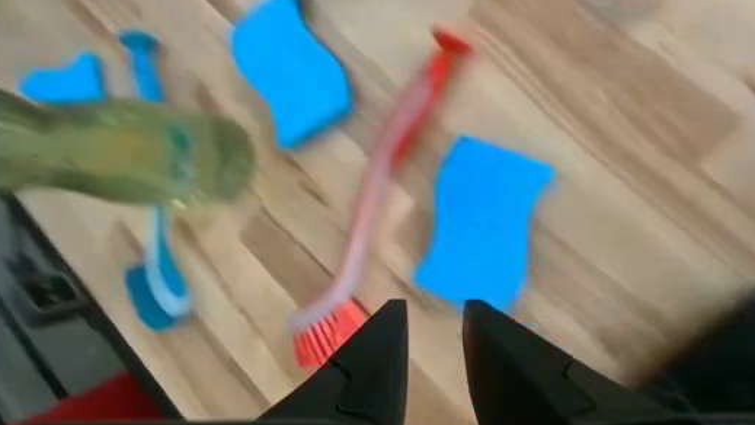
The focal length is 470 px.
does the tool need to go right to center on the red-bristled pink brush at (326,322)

no

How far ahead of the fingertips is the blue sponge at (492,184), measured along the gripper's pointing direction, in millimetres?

207 mm

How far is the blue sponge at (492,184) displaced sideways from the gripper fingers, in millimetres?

right: 52 mm

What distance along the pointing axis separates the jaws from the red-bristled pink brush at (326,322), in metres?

0.207 m

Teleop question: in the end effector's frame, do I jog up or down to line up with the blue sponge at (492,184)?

down

